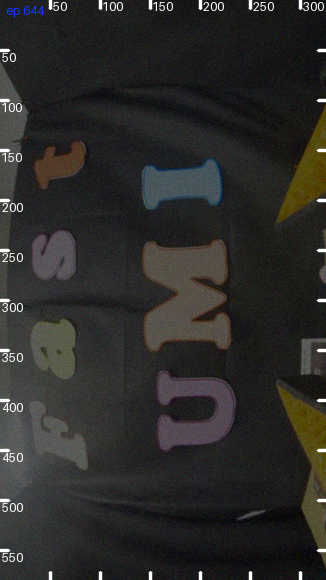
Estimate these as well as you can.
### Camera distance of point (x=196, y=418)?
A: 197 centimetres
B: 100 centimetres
B

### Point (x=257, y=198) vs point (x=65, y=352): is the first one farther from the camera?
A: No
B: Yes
A

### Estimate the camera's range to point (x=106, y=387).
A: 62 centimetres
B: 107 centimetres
B

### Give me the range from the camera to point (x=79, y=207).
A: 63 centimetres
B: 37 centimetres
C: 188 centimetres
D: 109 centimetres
D

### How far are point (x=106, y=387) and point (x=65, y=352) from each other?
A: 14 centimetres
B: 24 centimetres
B

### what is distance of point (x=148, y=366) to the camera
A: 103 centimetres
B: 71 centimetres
A

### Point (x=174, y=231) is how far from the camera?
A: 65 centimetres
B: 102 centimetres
B

